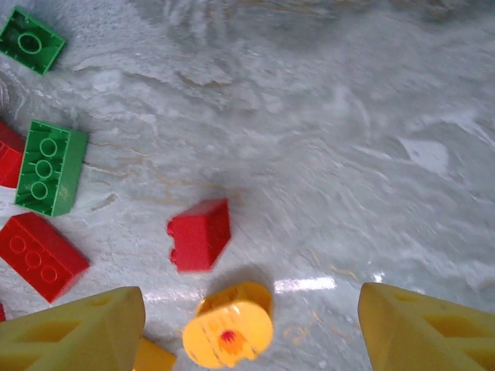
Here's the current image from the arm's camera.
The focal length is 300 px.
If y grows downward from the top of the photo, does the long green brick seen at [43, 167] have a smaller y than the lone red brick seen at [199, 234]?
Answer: Yes.
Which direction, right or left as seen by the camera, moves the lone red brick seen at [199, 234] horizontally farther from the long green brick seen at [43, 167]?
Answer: Right.
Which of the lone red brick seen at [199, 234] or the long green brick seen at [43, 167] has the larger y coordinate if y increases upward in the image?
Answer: The long green brick.
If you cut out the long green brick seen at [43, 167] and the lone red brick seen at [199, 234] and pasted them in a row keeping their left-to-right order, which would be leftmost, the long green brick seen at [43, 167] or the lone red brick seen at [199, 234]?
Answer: The long green brick.
